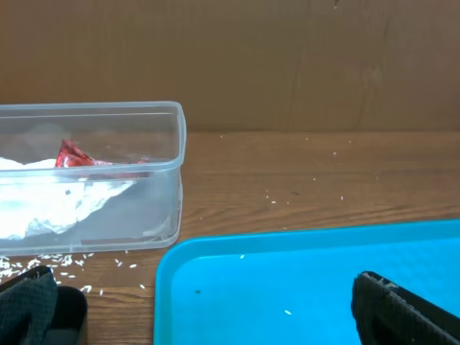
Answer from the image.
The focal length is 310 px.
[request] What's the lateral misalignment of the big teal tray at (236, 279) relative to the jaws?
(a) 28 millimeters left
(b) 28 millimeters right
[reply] b
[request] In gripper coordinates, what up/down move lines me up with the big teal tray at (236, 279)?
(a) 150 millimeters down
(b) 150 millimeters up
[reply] a
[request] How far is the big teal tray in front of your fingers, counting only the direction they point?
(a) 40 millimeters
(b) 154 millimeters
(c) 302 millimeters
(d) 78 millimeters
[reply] b
